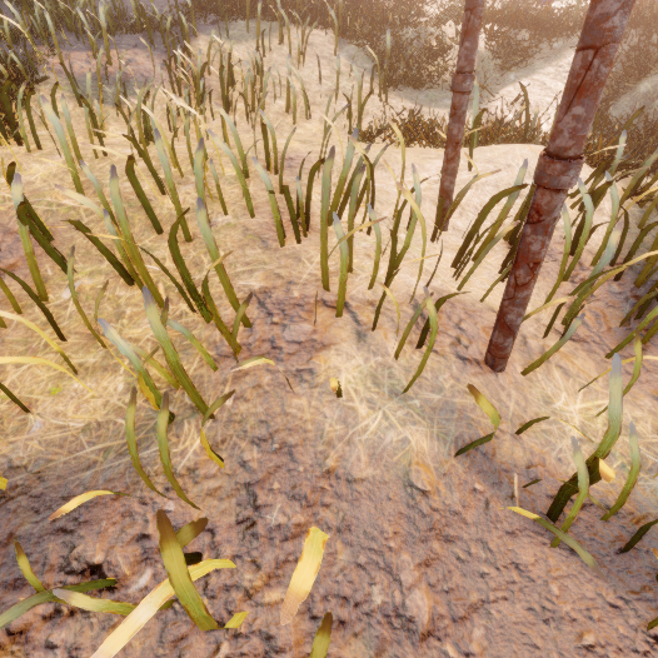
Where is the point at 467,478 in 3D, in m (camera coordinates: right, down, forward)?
(0.83, 0.88, 2.42)

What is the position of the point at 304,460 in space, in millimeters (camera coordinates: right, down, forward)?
(-136, 755, 2367)

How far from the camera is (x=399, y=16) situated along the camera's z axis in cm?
968

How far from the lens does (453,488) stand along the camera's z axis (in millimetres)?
2385

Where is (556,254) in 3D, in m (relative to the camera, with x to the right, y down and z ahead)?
(2.57, -0.85, 4.40)

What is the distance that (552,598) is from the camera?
2.12 metres

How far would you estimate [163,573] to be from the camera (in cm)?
215

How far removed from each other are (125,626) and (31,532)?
4.46ft

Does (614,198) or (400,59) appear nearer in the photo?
(614,198)

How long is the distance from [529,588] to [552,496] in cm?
56

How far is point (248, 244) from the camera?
385 cm

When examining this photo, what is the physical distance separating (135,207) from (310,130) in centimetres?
486

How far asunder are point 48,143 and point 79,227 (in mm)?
4433

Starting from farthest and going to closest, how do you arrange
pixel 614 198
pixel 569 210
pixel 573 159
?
pixel 569 210, pixel 614 198, pixel 573 159

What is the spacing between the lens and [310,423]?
2481 millimetres

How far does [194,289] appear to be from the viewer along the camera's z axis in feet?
9.52

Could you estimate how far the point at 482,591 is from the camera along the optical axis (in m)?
2.13

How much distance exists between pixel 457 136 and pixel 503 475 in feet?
9.98

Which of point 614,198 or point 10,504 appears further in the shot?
point 614,198

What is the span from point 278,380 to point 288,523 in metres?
0.85

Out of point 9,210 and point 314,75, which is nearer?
point 9,210

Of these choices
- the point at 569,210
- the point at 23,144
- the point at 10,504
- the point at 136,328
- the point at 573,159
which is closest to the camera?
the point at 573,159

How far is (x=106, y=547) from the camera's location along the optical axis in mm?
2248
